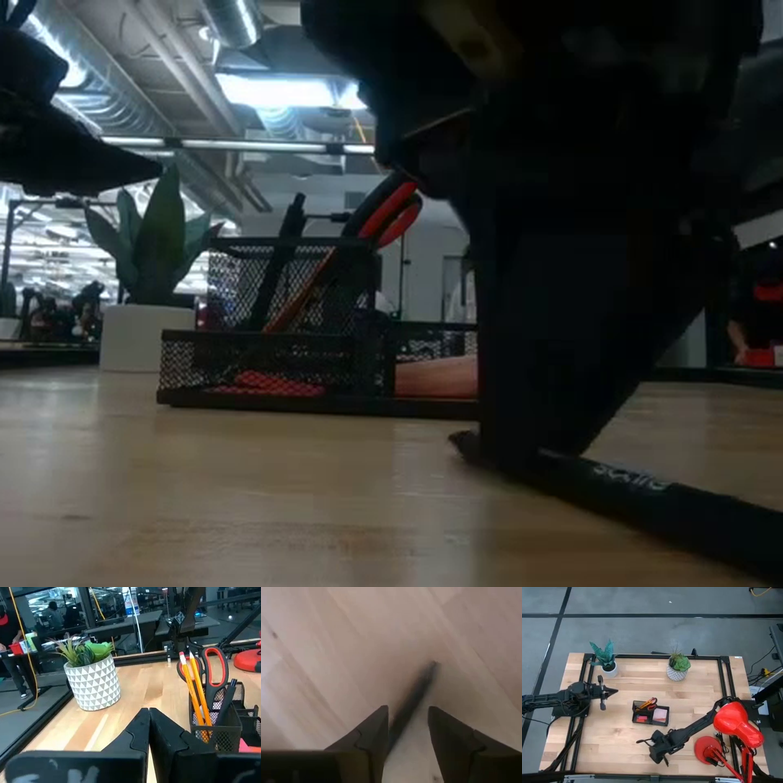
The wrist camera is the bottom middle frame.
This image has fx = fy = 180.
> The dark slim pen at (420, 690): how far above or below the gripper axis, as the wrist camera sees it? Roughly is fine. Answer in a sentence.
In the tool frame, the up-or-down offset from the tool line to the dark slim pen at (420, 690) is 14 millimetres up.
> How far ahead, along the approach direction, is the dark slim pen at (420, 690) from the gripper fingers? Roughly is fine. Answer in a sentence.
The along-axis distance from the fingertips to the dark slim pen at (420, 690) works out to 6 millimetres.
